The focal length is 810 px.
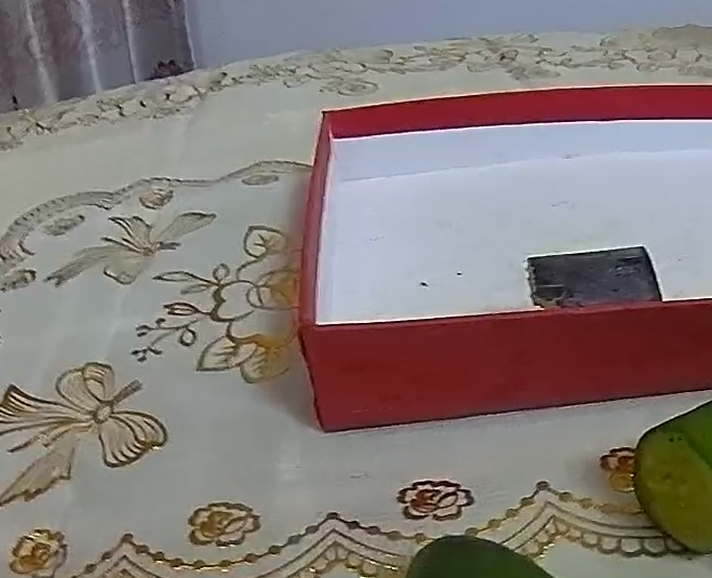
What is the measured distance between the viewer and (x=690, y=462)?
160 mm

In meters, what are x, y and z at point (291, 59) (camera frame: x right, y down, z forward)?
(-0.054, -0.175, 0.602)

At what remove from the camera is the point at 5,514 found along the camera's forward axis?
21.0cm

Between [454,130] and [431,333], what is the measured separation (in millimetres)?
188

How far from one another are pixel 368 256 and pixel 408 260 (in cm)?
1.7

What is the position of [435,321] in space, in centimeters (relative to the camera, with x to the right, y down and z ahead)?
(2.0, 0.8, 20.4)

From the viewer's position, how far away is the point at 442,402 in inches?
8.55

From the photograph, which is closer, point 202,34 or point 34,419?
point 34,419

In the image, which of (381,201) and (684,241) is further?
(381,201)

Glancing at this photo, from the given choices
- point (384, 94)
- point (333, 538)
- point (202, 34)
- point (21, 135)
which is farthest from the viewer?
point (202, 34)

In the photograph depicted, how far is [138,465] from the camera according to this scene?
0.726 ft

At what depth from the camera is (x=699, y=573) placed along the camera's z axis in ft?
0.538

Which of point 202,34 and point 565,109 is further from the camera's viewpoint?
point 202,34

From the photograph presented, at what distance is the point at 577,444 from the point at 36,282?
0.242 meters

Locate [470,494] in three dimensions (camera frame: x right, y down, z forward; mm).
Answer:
(28, 51, 196)

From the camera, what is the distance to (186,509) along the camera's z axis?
20.4cm

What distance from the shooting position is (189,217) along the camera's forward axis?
0.369 meters

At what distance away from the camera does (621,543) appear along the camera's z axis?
175 mm

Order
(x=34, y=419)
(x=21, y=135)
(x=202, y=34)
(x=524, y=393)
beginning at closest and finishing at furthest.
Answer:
(x=524, y=393) < (x=34, y=419) < (x=21, y=135) < (x=202, y=34)

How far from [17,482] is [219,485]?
0.067 meters

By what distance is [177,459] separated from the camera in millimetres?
221

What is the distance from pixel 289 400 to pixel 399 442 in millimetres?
40

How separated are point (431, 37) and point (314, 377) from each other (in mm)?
1073
